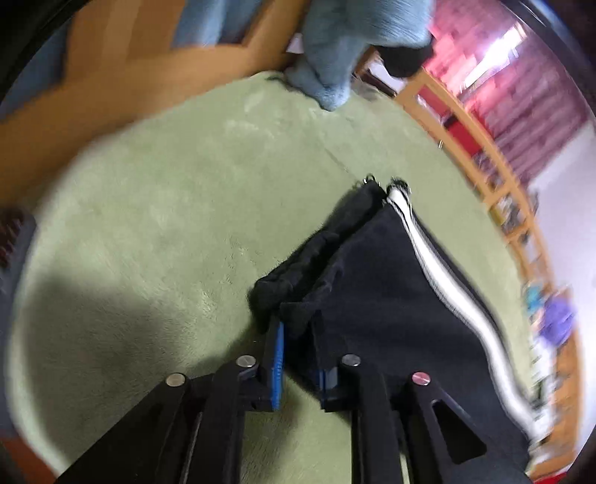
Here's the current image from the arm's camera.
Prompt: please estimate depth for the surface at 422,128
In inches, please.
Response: ~29.1 in

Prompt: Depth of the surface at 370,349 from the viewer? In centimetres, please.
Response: ~13.1 cm

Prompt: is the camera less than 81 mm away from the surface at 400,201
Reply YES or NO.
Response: NO

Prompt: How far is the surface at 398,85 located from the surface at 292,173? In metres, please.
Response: ~1.785 m

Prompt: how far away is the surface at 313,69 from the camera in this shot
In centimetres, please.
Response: ~30.3 cm

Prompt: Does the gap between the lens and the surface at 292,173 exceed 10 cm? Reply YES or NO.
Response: YES

